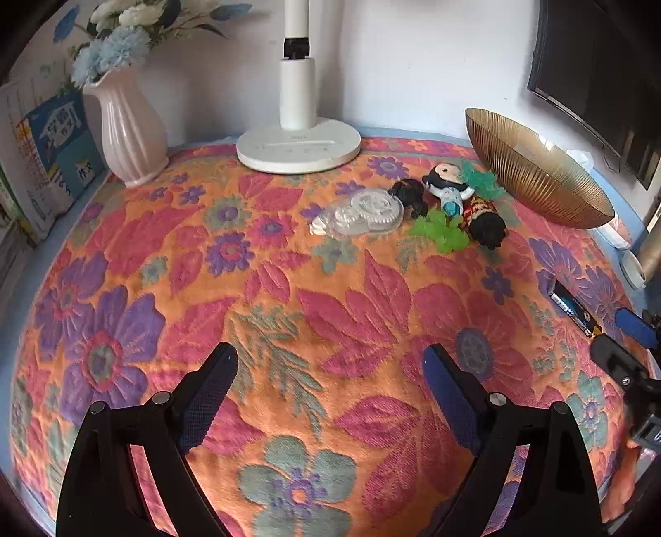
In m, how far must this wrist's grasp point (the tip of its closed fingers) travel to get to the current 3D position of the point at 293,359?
0.022

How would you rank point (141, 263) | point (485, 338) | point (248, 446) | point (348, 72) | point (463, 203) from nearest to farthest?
point (248, 446) → point (485, 338) → point (141, 263) → point (463, 203) → point (348, 72)

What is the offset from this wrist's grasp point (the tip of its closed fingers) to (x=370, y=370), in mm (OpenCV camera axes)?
(24, 17, 1)

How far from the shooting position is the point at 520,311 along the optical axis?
155mm

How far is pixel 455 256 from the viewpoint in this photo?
18.7cm

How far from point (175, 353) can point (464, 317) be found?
0.617ft

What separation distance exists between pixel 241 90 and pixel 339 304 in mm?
369

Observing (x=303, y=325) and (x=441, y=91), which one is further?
(x=441, y=91)

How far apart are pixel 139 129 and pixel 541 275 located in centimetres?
46.6

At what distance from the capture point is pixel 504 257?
0.189 m

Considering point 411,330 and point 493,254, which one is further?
point 493,254

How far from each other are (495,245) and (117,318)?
0.306 meters

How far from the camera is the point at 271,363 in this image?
133 mm

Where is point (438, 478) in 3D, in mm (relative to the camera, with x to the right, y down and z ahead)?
(58, 106, 91)

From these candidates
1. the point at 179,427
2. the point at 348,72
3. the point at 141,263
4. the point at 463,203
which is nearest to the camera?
the point at 179,427

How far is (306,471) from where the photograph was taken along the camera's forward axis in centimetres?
9.7

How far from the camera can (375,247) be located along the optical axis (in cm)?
18.8

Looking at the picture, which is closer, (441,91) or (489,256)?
(489,256)

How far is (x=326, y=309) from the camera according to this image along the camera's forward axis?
155 mm

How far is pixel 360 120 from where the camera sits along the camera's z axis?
37.2 cm

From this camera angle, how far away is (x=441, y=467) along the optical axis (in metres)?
0.095

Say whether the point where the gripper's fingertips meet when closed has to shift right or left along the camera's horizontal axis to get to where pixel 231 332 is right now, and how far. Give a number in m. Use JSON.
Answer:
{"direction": "left", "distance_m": 0.057}

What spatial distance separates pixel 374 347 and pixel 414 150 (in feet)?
0.918

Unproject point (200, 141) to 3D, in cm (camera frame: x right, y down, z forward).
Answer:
(-22.2, -23.7, 35.8)

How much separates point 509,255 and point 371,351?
16.4 centimetres

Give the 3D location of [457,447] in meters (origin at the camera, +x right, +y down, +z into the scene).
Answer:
(0.071, 0.093, 0.102)

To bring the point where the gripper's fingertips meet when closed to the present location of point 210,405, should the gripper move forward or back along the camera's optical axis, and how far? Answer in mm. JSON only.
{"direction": "back", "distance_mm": 54}
